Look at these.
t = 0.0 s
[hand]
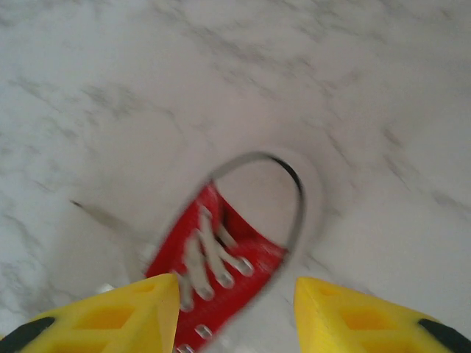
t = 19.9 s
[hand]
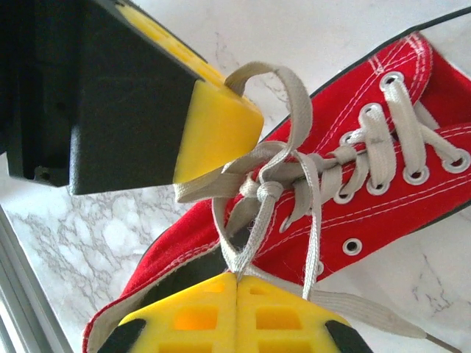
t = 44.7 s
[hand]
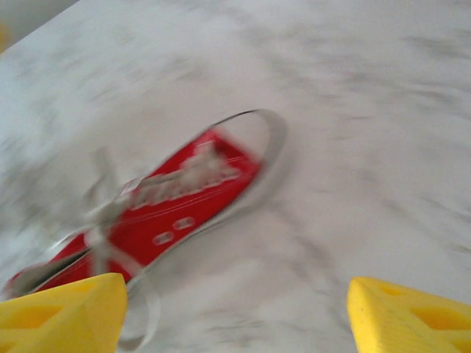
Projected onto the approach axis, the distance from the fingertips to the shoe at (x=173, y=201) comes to 0.129 m.
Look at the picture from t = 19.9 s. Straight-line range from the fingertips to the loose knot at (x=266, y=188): 0.038 m.
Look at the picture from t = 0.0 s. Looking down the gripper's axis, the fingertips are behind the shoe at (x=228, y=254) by 0.078 m.
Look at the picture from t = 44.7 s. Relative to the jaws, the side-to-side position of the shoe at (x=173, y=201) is 0.051 m to the left.
